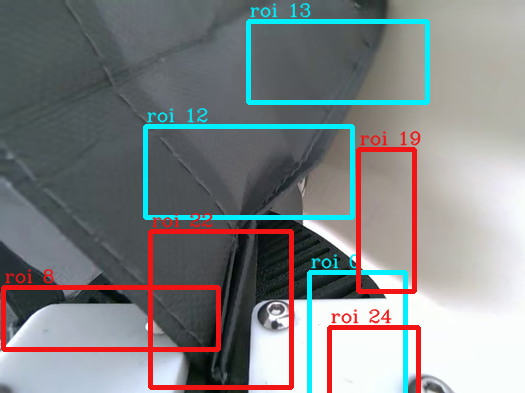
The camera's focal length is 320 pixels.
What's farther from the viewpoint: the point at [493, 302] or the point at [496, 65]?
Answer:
That's the point at [496, 65].
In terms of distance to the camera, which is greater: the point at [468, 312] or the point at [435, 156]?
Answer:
That would be the point at [435, 156].
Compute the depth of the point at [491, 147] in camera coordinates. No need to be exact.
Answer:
I'd estimate 24 cm.
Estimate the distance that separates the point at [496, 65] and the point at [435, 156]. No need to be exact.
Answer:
About 8 cm, straight-line.
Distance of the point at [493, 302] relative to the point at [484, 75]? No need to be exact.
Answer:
Best guess: 18 cm.
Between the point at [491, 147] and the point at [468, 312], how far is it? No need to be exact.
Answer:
12 cm or so.
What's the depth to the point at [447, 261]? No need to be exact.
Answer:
Roughly 24 cm from the viewpoint.
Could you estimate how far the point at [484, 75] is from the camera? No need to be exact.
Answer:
It's 26 cm away.
